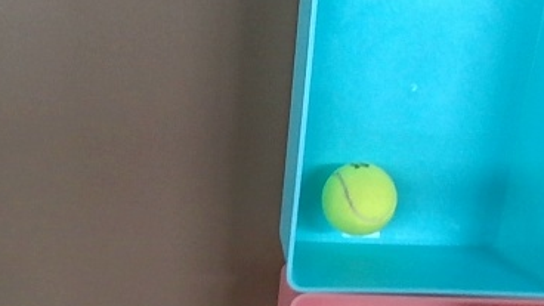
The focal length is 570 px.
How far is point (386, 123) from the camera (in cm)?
53.2
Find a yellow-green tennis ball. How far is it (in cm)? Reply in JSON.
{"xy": [358, 200], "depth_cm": 48.9}
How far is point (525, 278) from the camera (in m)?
0.504
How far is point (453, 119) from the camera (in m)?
0.533
